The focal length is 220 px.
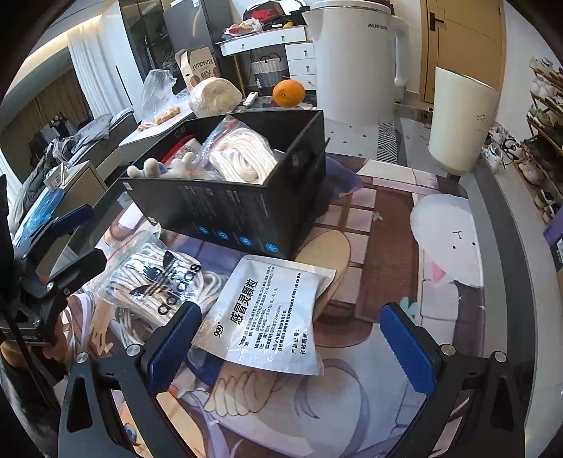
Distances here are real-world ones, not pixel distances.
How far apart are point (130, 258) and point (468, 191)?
35.1cm

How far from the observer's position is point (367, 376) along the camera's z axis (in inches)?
4.26

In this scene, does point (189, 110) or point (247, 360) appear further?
point (189, 110)

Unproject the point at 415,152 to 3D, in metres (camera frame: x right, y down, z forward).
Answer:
(0.171, -0.127, 0.243)

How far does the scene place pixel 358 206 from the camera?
0.190 meters

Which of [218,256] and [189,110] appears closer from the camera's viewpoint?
[218,256]

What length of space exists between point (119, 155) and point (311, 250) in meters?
1.953

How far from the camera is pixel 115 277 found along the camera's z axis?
0.121 metres

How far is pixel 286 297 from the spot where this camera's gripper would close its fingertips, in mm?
8

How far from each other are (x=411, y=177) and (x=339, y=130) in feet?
0.480

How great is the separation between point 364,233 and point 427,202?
0.084 meters

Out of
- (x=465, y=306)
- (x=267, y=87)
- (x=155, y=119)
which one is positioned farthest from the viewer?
(x=267, y=87)

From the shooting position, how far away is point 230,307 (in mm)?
128

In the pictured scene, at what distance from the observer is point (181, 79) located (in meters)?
0.871

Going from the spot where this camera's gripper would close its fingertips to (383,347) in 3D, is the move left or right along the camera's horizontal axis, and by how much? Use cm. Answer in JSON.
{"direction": "right", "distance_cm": 5.7}

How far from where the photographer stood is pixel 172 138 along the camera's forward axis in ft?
0.679

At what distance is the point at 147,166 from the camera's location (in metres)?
0.142

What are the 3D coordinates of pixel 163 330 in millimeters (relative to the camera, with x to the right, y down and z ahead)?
(-56, 38, 77)

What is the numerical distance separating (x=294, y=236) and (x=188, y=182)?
86mm

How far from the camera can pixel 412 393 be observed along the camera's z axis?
9.5cm

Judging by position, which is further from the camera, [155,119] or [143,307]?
[155,119]

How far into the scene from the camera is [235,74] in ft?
5.583

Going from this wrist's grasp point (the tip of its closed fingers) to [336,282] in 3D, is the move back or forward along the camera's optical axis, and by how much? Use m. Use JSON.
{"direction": "forward", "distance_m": 0.021}

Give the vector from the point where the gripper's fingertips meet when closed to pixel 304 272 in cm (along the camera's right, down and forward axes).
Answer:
(0.8, -1.7, 2.3)

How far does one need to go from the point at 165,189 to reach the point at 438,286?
222 millimetres

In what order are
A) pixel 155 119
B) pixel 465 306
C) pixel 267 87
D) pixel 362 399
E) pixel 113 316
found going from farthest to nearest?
1. pixel 267 87
2. pixel 155 119
3. pixel 113 316
4. pixel 465 306
5. pixel 362 399

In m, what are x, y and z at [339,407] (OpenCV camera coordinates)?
(0.028, 0.097, 0.099)
